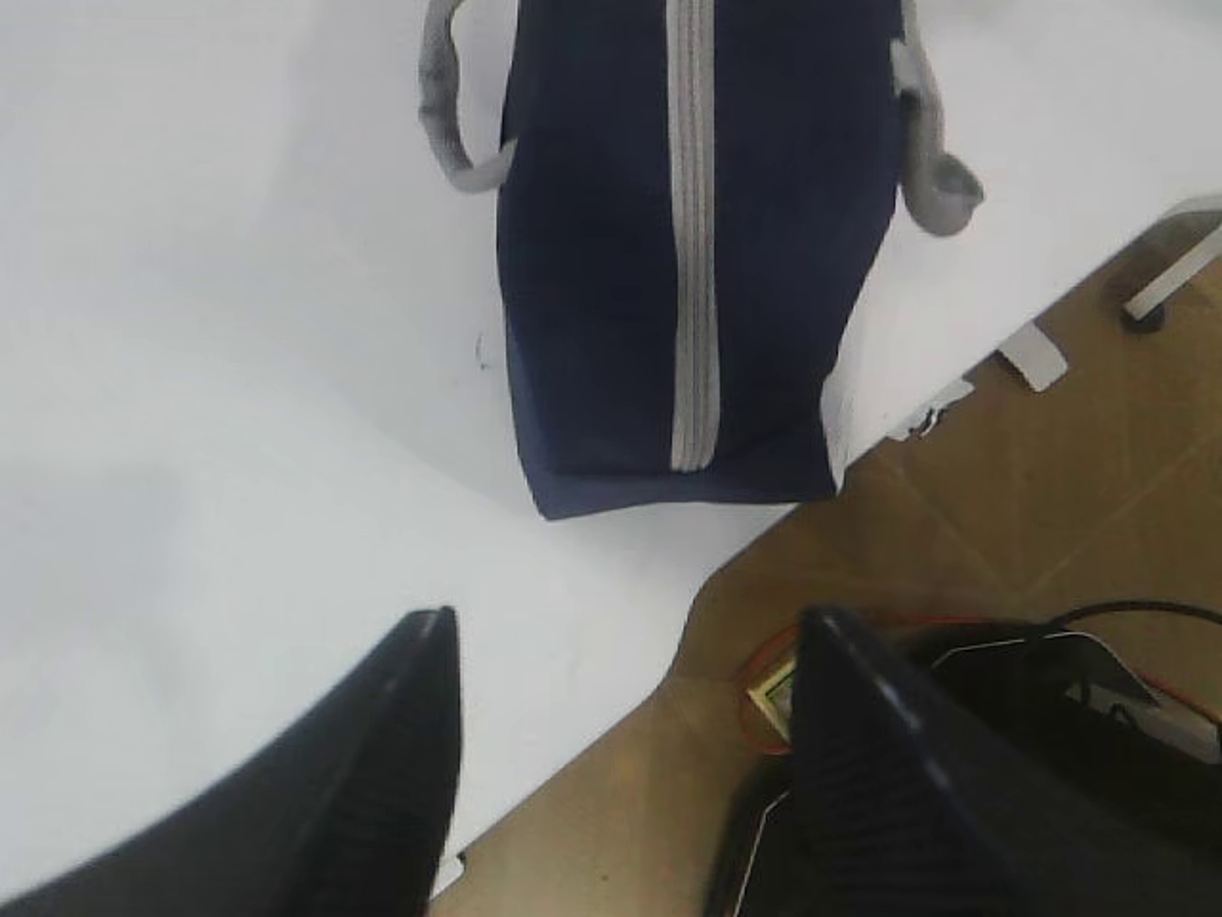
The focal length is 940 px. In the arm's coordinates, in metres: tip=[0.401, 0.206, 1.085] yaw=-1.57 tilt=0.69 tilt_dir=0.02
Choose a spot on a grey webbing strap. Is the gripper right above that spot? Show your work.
Grey webbing strap: at (944, 191)
Where the gripper would land: (628, 723)
Error right in the image ≈ 0.114 m
Error up in the image ≈ 0.183 m
Image right, in the arm's axes = (cos(yaw), sin(yaw)) = (cos(-1.57), sin(-1.57)) = (0.001, -1.000)
Image up, in the arm's axes = (-sin(yaw), cos(yaw)) = (1.000, 0.001)
Move = error right × image right + error up × image up = 0.114 × (0.001, -1.000) + 0.183 × (1.000, 0.001) = (0.183, -0.114) m
Goal = tip + move = (0.401, 0.206) + (0.183, -0.114) = (0.584, 0.092) m
Length of the move = √(0.183² + (-0.114)²) = 0.216 m
Lined up (within 0.02 m)? 0.216 ≥ 0.02, so no
